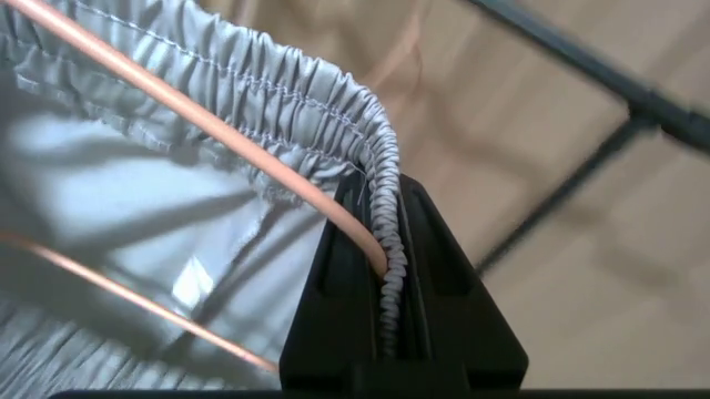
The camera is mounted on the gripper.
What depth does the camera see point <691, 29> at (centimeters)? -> 44.2 centimeters
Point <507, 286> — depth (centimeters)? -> 78.6 centimeters
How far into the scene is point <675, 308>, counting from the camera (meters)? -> 0.692 meters
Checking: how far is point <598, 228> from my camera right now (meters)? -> 0.646 meters
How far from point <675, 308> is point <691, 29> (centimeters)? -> 52.9 centimeters
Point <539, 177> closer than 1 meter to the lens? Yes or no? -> Yes
